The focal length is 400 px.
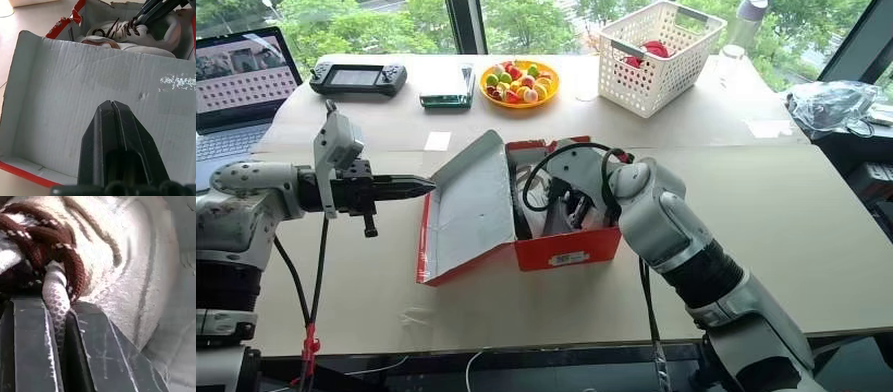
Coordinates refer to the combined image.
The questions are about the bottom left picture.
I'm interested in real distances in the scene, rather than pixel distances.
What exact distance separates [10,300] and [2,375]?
2.4cm

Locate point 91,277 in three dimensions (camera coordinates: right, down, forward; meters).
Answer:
(-0.002, -0.005, 0.109)

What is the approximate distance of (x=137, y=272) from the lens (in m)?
0.122

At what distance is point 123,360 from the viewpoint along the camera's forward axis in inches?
2.86

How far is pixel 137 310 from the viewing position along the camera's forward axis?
0.396 ft

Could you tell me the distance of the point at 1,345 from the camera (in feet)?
0.246

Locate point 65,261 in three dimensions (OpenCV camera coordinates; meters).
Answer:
(-0.008, -0.008, 0.096)

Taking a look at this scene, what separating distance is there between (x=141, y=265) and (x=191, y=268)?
0.87 inches

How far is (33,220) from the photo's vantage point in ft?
0.320

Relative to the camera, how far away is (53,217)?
3.99 inches

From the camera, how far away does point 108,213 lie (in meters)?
0.117

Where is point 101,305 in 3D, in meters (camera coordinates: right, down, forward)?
(0.001, 0.003, 0.115)

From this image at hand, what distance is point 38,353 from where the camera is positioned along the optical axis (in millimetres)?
69

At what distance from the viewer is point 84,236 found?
0.355ft
